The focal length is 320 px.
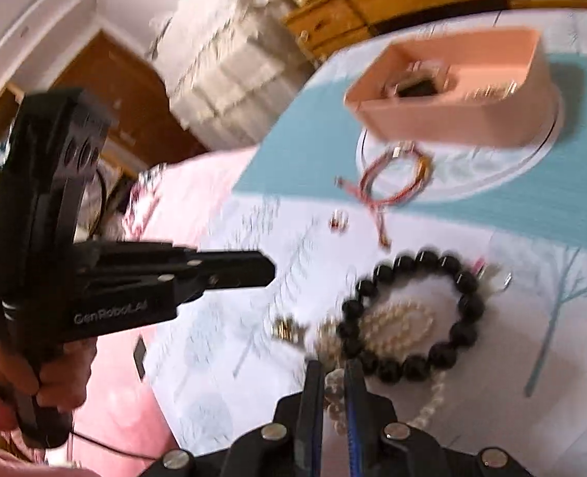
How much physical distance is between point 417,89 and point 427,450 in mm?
303

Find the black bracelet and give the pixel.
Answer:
[412,319]

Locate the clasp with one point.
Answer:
[287, 331]

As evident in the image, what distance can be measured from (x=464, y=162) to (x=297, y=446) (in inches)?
8.63

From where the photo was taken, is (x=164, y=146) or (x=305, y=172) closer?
(x=305, y=172)

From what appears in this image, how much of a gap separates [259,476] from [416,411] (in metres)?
0.121

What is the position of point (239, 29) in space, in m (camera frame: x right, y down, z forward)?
(-0.264, -0.936, 1.182)

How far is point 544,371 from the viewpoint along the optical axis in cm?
10.6

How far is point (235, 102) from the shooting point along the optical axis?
1640 mm

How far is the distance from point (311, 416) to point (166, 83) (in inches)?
106.23

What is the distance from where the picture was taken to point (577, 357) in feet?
0.316

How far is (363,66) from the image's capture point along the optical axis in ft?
1.404

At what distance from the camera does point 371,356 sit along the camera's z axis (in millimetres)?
165

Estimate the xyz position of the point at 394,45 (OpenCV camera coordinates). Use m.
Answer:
(0.104, -0.224, 0.301)

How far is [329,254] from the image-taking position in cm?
25.6

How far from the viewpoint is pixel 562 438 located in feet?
0.267

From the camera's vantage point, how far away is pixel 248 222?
38.7 centimetres

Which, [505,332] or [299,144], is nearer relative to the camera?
[505,332]

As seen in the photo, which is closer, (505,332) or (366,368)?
(505,332)
